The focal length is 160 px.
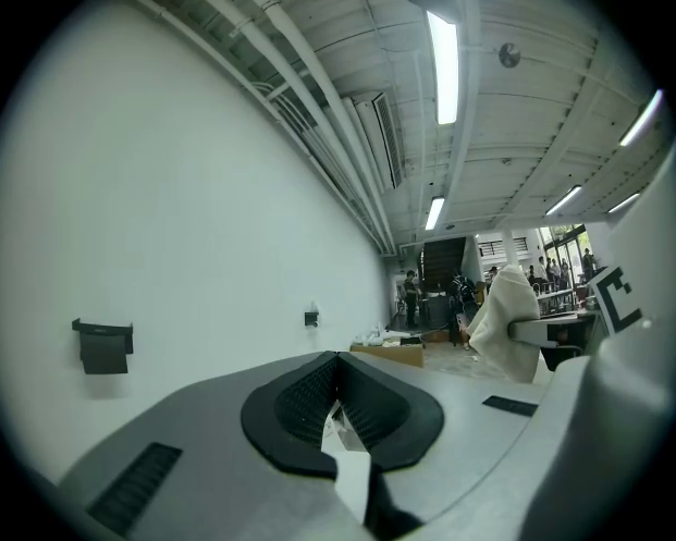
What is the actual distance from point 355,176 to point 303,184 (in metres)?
0.71

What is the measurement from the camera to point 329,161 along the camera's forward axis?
165.3 centimetres

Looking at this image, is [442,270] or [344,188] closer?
[344,188]

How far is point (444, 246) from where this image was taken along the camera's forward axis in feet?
15.24

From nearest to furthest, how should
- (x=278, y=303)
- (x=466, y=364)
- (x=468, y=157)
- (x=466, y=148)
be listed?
(x=278, y=303) < (x=466, y=148) < (x=468, y=157) < (x=466, y=364)

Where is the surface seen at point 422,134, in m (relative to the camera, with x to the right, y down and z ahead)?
(0.866, -1.379, 1.267)

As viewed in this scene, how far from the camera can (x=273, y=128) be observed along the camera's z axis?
1.08 meters

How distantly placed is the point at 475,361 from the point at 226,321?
3498 millimetres

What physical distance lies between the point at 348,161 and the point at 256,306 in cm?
163.8

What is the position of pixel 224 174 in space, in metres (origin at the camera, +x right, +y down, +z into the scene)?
(-0.614, -0.519, 0.708)

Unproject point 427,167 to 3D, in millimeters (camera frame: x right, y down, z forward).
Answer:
(1329, -1532, 2022)

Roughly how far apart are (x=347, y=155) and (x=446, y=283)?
502.6cm

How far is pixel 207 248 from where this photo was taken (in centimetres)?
62.6

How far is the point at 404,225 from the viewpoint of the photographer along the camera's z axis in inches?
154.26

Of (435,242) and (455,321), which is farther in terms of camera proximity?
(435,242)

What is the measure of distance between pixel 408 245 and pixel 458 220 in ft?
4.90

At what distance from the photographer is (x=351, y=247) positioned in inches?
98.24

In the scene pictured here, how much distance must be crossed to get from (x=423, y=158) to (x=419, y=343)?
7.274 feet

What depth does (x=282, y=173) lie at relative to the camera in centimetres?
116.9

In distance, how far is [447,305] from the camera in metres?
3.94

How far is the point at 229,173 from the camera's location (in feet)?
2.41

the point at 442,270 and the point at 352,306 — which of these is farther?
the point at 442,270

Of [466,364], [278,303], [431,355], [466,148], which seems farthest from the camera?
[431,355]
